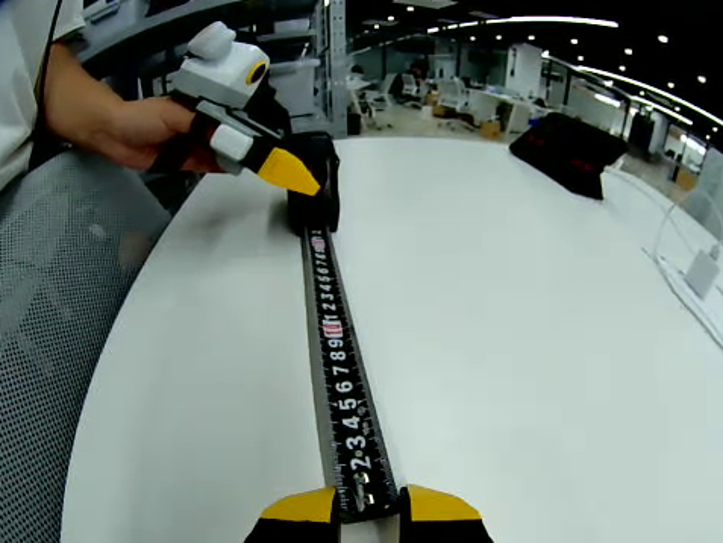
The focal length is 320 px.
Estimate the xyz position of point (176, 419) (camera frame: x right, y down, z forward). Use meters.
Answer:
(-0.102, 0.075, 0.140)

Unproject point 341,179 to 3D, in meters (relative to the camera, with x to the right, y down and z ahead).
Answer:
(-0.025, -0.116, 0.393)

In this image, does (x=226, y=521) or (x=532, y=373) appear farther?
(x=532, y=373)

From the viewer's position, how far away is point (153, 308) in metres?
0.212

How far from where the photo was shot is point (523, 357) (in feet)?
0.567

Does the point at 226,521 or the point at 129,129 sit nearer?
the point at 226,521

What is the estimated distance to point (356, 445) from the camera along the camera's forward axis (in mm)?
117

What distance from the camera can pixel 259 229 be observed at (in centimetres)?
29.6

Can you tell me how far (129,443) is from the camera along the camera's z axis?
0.125 meters

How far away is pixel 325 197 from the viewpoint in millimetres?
269

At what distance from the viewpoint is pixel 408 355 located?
0.578 ft

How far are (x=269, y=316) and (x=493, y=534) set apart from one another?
0.180 meters

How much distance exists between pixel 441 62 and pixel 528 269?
5795mm

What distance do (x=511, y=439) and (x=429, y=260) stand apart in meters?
0.151

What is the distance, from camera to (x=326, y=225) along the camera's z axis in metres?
0.275

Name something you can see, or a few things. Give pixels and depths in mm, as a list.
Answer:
- case [317,213]: 272 mm
- blade [335,367]: 155 mm

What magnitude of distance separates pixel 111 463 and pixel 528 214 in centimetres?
43.1

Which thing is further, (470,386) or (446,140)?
(446,140)
